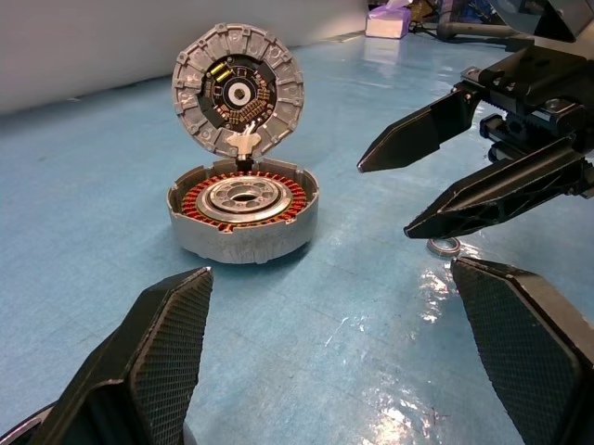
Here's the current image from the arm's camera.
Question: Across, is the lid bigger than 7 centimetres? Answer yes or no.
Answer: Yes.

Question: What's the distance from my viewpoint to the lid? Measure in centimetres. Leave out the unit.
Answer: 23.8

